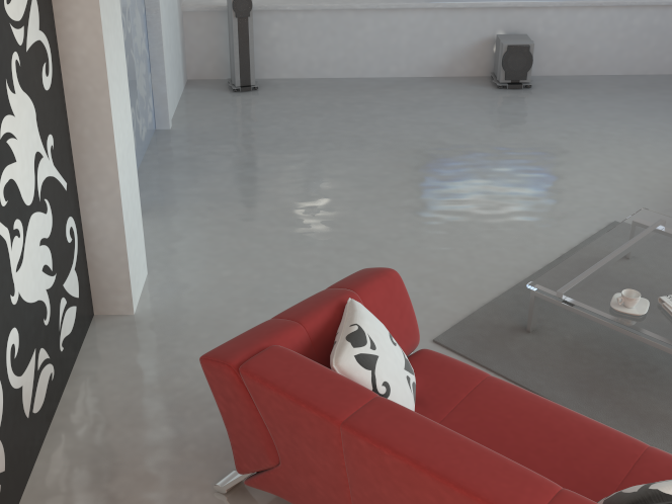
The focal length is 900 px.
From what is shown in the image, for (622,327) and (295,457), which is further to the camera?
(622,327)

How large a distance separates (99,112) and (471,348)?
1993 mm

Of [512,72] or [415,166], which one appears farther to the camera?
[512,72]

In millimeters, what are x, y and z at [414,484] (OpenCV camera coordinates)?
(213, 634, 2512)

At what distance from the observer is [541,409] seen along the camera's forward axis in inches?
126

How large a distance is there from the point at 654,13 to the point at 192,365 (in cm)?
535

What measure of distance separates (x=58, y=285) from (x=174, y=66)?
139 inches

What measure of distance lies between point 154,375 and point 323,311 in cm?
117

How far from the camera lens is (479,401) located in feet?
10.6

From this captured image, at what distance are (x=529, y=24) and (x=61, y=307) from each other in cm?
508

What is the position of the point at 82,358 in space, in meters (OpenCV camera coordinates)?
(-1.16, 0.49, 4.10)

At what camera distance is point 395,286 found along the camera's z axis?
3.44 metres

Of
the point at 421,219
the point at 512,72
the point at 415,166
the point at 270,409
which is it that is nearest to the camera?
the point at 270,409

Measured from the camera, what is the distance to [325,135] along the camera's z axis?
6514 millimetres

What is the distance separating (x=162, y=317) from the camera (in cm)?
441

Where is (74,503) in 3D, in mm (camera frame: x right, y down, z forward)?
(-966, 927, 3320)

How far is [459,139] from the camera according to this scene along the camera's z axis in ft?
21.2

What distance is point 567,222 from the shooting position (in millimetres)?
5325

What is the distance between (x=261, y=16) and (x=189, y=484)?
16.1 feet

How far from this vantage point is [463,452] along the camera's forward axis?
2510 mm

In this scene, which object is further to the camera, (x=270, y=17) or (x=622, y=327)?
(x=270, y=17)

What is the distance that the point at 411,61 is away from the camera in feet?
25.0

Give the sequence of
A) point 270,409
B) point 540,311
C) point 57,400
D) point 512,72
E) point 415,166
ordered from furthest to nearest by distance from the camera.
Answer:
point 512,72
point 415,166
point 540,311
point 57,400
point 270,409
